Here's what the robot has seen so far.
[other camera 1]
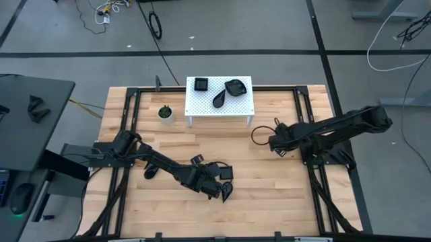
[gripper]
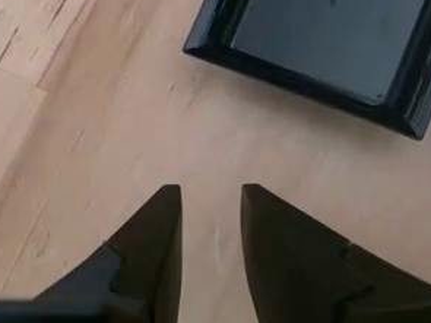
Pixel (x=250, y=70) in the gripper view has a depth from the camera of 12.7 centimeters.
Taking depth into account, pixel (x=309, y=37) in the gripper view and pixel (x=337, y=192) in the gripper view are 4.3 centimeters apart.
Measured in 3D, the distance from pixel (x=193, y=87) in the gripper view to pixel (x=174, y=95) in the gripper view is 0.6 centimeters.
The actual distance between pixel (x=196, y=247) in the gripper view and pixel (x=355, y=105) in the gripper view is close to 5.7 centimeters.
